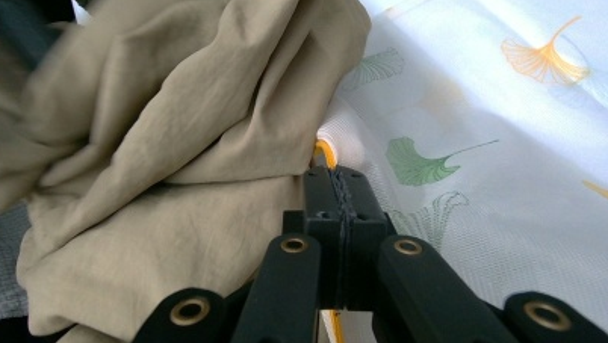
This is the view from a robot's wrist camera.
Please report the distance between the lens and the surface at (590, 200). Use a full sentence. The distance between the lens and the surface at (590, 200) is 7.3 in.
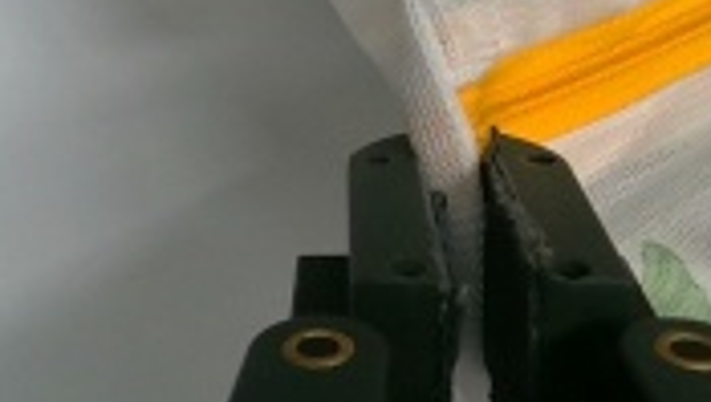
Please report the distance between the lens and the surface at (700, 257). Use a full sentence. The distance between the lens and the surface at (700, 257) is 5.7 in.
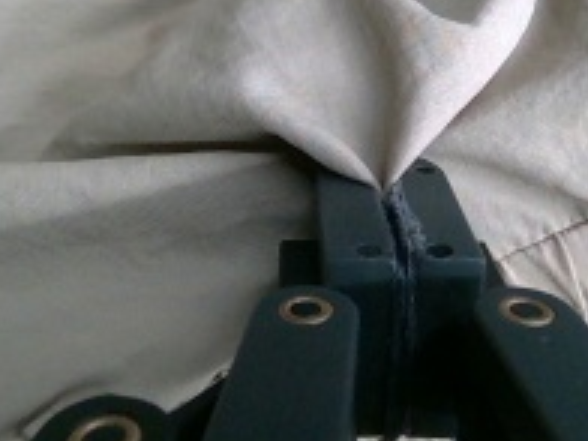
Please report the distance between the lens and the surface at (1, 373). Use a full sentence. The distance between the lens and the surface at (1, 373) is 4.4 in.
